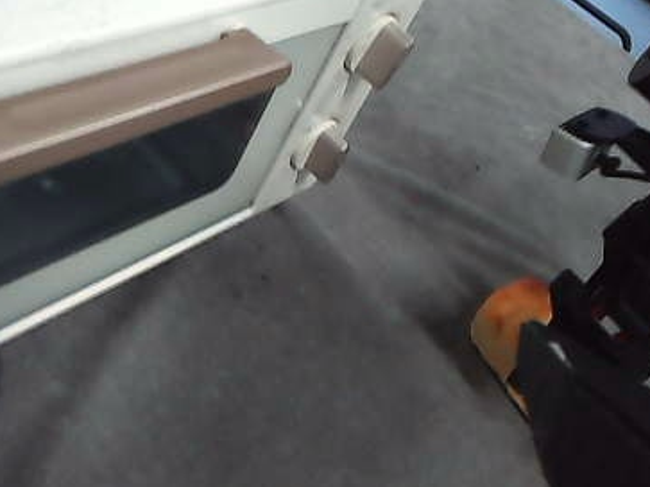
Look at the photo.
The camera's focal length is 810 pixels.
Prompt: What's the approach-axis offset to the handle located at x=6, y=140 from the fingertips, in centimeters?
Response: Around 11.6 cm.

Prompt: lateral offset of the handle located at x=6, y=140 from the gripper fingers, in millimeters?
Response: 74 mm to the left.

